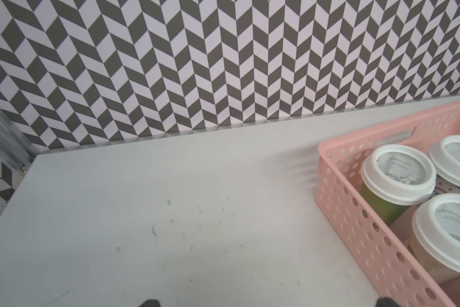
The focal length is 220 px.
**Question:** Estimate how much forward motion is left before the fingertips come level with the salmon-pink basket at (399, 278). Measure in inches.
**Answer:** approximately 2.6in

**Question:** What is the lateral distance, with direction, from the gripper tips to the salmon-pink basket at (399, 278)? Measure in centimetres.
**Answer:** 12.0cm to the right

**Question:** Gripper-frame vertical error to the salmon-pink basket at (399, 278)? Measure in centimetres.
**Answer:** 6.6cm down

